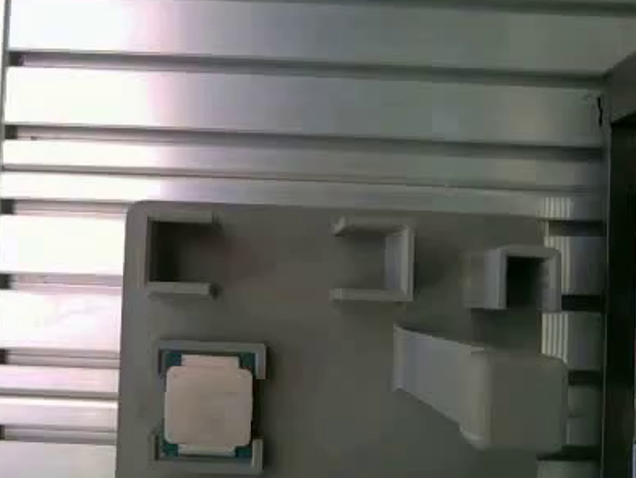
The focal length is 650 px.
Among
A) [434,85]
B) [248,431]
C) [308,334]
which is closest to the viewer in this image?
[248,431]

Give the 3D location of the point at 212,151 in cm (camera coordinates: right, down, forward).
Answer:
(-5.6, -4.6, 34.2)

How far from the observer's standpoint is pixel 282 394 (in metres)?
0.330

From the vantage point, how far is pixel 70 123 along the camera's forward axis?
335 mm

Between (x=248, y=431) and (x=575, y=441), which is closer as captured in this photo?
(x=248, y=431)

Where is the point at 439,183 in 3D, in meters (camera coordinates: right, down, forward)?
(0.064, -0.029, 0.354)

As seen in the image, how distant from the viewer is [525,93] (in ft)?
1.187

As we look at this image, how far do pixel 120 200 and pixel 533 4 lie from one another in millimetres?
247

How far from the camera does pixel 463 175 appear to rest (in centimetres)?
35.5

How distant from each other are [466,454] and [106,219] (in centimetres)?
22.6

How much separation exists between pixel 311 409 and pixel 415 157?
14.4 cm

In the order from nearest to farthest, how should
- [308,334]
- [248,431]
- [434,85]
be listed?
[248,431] < [308,334] < [434,85]

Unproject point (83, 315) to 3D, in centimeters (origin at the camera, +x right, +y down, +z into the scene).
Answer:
(-12.4, 4.0, 32.9)

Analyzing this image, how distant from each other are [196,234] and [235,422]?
0.098 m

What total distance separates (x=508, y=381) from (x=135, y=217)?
20.8cm

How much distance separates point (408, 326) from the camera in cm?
34.0

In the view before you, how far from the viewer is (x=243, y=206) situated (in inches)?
13.21

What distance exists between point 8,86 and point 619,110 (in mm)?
316

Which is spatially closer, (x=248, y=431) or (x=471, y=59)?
(x=248, y=431)

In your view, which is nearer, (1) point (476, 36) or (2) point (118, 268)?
(2) point (118, 268)

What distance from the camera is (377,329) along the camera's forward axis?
0.338m

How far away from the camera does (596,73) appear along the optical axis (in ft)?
1.204

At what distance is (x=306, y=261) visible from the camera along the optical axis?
0.336m
